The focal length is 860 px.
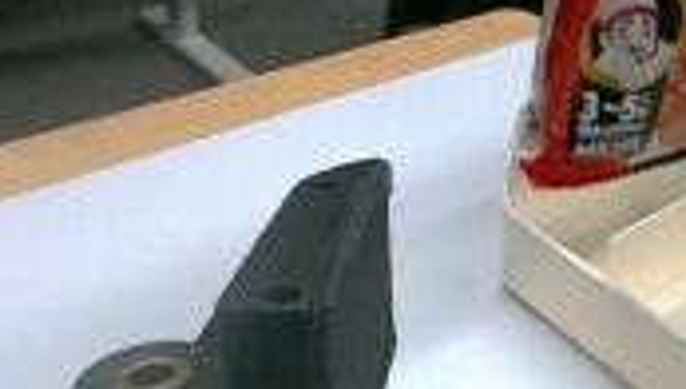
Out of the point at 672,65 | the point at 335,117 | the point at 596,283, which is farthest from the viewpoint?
the point at 335,117

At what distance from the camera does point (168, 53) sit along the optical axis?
2024 mm

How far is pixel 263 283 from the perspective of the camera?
0.275ft

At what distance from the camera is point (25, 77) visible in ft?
6.25

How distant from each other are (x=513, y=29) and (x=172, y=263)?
377 millimetres

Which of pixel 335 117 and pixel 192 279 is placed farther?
pixel 335 117

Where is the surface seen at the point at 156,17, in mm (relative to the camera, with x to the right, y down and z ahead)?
(-398, -387, 2080)

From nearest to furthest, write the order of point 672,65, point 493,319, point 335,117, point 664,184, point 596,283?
point 672,65 < point 596,283 < point 493,319 < point 664,184 < point 335,117

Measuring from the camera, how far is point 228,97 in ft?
1.87

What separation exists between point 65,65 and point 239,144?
1558mm

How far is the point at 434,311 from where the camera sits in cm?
38.9

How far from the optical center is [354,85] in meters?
0.59

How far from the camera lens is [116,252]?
1.367 ft

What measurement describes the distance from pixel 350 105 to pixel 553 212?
17.4cm

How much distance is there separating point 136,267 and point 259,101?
187 mm

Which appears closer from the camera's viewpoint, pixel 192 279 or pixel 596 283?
pixel 596 283

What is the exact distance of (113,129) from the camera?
20.95 inches

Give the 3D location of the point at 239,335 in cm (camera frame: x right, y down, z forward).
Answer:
(-0.9, 1.3, 8.0)

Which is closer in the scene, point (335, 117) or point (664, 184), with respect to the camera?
point (664, 184)

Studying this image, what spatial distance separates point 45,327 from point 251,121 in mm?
200

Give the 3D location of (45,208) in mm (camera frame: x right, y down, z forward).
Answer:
(-136, 8, 441)

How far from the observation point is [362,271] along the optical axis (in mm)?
94

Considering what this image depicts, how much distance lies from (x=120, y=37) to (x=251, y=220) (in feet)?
5.65
